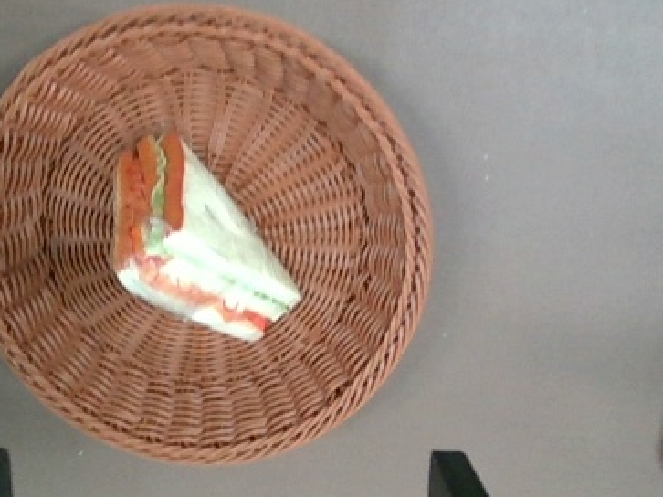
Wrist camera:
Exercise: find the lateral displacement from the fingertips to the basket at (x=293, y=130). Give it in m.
right: 0.023 m

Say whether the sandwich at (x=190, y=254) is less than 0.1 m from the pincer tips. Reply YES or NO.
NO

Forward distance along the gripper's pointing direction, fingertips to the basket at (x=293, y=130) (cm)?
30.9 cm

